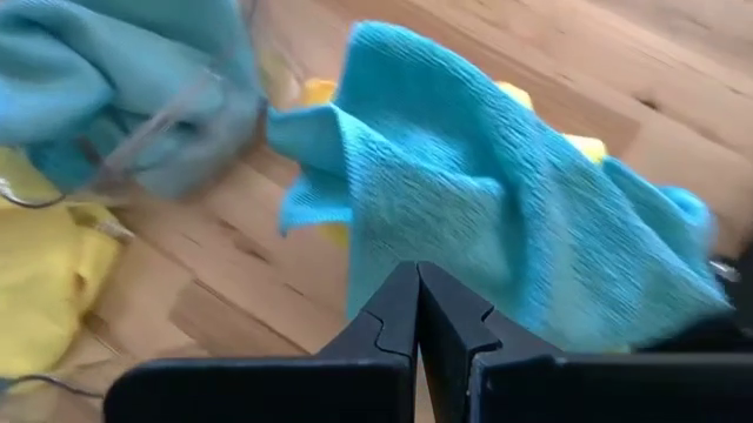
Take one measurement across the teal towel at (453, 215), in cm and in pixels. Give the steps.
Physical size ~ 23.5 cm
Endpoints: (281, 113), (659, 337)
Size in the image = sqrt((659 - 281)**2 + (337 - 113)**2) = 439 px
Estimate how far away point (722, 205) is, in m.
0.239
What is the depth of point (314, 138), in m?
0.205
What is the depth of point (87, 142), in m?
0.253
